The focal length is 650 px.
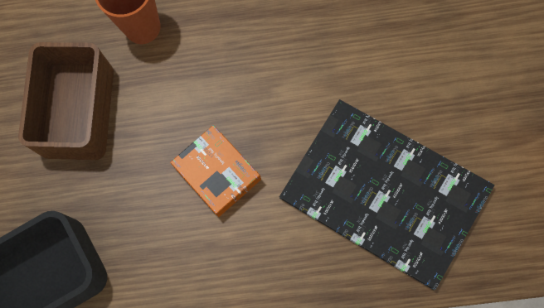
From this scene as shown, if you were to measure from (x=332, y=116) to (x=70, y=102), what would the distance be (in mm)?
331

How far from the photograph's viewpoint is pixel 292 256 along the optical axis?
2.512 feet

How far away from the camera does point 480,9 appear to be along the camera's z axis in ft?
2.73

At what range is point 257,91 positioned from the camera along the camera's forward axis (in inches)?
32.18

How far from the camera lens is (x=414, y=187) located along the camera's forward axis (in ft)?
2.52

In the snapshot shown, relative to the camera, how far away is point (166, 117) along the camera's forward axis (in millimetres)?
814

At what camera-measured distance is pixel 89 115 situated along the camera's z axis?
2.469 ft

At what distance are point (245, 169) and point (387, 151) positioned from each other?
0.560 ft

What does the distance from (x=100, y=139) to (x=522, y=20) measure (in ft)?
1.77

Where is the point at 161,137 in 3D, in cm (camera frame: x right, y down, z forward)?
(-13.8, -2.0, 80.8)

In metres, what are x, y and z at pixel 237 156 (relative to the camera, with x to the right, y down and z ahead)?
(-0.041, 0.003, 0.770)

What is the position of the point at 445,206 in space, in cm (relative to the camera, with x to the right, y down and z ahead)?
(20.1, 6.1, 76.1)

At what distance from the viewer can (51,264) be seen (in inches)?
30.37

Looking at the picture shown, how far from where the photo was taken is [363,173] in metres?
0.78

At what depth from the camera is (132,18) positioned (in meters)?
0.75
